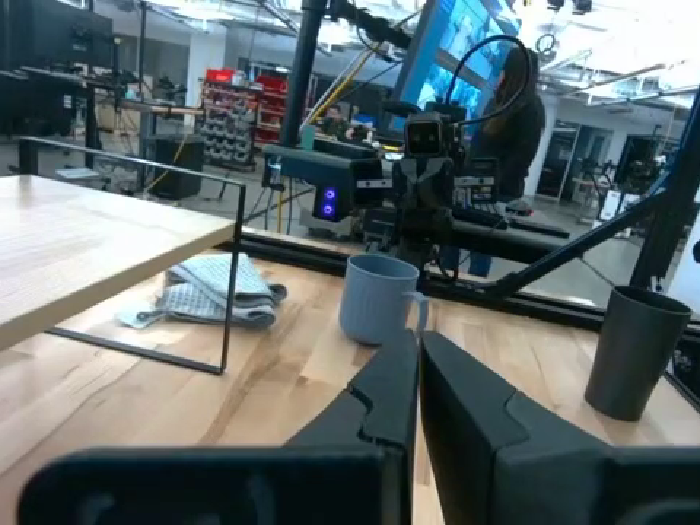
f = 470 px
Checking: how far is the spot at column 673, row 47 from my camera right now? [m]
Approximately 4.108 m.
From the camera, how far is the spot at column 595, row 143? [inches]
Approximately 176.7 in.
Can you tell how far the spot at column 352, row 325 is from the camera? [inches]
Estimated at 22.3 in.
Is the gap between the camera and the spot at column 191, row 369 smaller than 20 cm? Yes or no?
No.
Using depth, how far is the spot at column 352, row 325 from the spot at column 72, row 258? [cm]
34.7 cm or so.
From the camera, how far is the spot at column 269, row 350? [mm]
It's 511 mm away.
